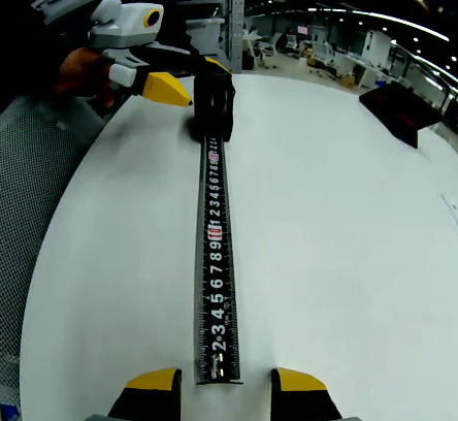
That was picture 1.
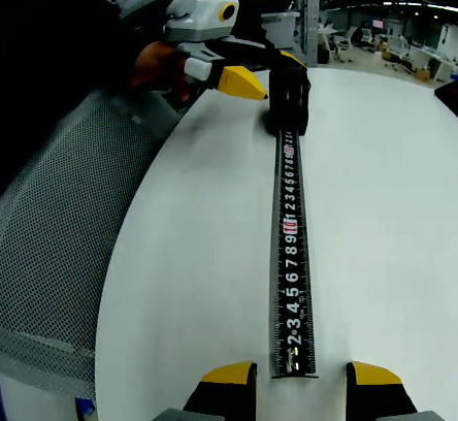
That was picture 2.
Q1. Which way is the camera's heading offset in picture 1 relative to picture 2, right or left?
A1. right

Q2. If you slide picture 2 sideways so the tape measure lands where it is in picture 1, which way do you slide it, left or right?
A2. left

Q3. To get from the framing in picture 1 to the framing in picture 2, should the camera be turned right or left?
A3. left

